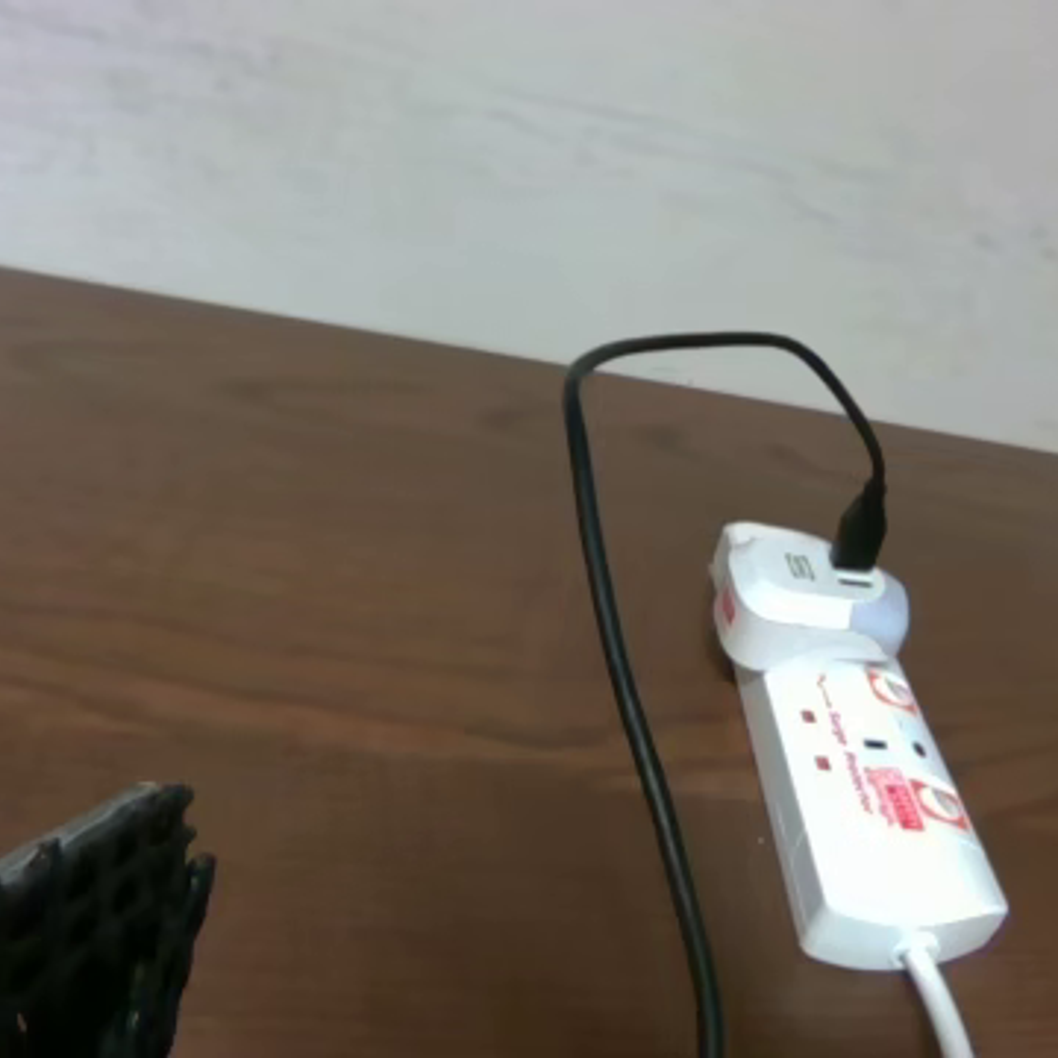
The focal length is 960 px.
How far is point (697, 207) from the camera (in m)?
0.57
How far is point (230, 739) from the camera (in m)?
0.31
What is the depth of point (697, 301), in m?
0.60
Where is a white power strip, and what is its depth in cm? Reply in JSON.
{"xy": [897, 900], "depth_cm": 28.2}
